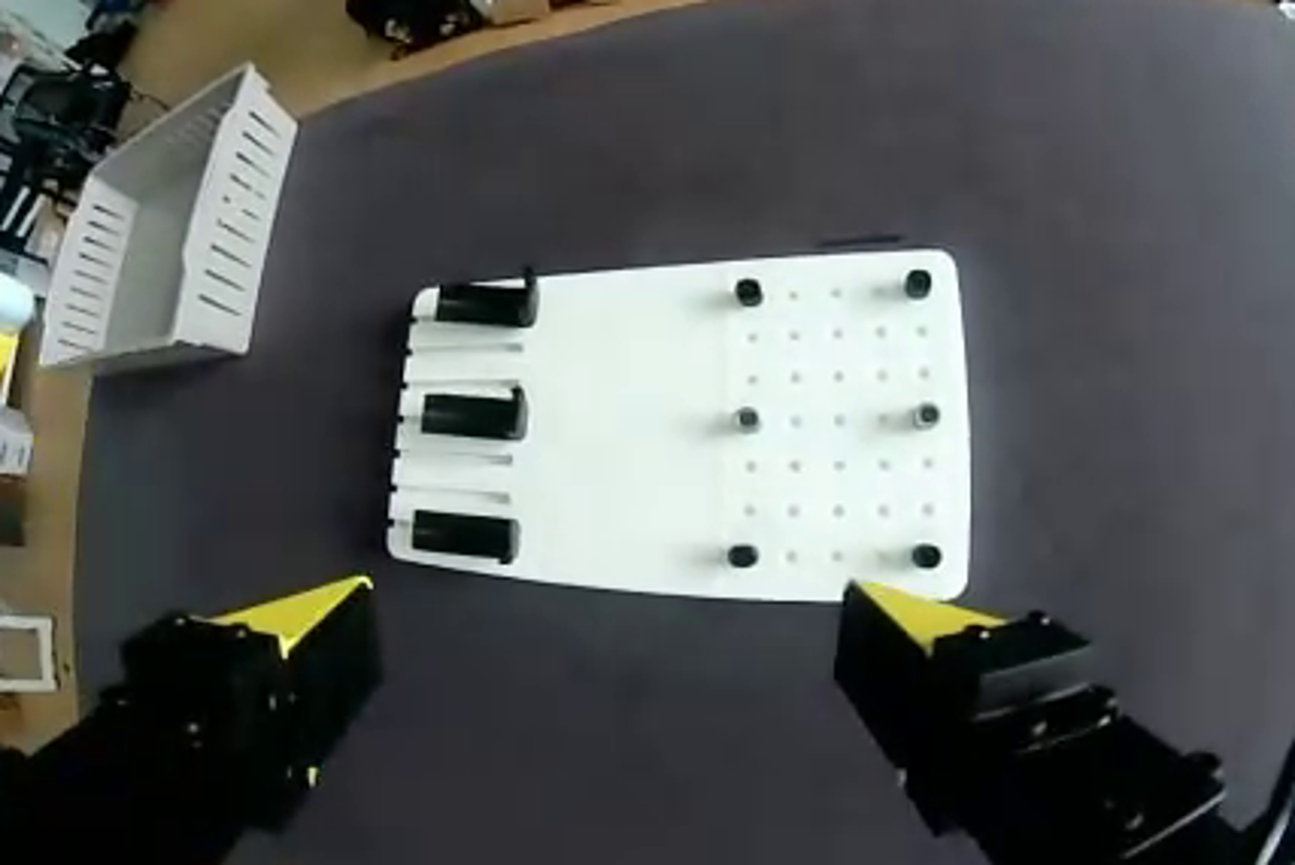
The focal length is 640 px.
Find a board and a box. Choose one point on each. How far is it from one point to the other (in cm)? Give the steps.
Board: pixel (832, 423), depth ≈ 27.5 cm
Box: pixel (195, 226), depth ≈ 37.6 cm
Difference across the image ≈ 41.9 cm
Depth difference = 37.6 - 27.5 = 10.1 cm
Total distance = sqrt(difference across the image^2 + depth difference^2) = sqrt(41.9^2 + 10.1^2) = 43.1 cm
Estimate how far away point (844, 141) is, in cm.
31.2
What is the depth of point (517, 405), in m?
0.29
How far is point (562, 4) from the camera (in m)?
1.42
